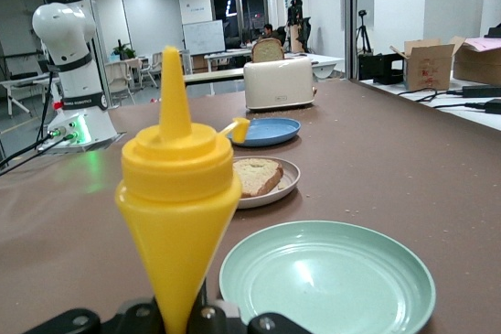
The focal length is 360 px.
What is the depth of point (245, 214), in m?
0.54
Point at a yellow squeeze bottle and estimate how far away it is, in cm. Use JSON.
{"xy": [178, 190], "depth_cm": 10.3}
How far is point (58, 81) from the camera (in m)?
1.05
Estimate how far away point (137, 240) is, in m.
0.11
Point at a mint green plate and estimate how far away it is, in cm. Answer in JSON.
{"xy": [341, 279], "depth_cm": 36.4}
